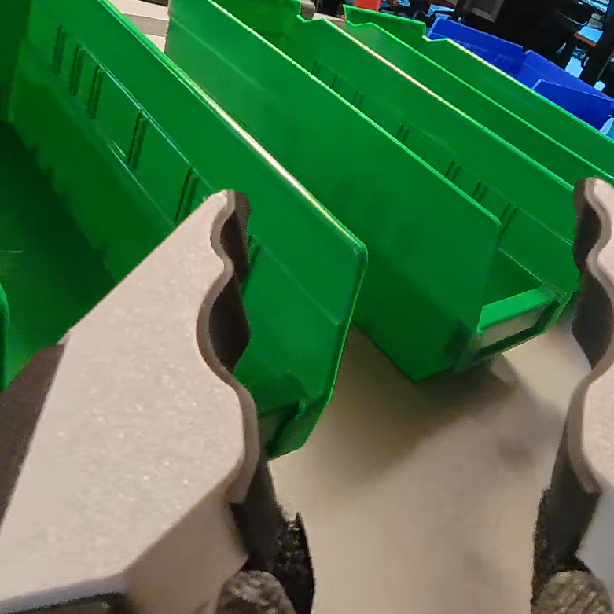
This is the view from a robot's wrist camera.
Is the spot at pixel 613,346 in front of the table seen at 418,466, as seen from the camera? yes
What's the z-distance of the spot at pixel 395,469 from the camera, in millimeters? About 273 millimeters.
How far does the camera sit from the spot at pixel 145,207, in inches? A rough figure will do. 11 inches.
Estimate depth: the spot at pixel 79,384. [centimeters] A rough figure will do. About 9 centimeters.
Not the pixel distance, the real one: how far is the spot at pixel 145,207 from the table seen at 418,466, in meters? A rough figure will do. About 0.16 meters, straight-line.
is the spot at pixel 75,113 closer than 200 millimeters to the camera no
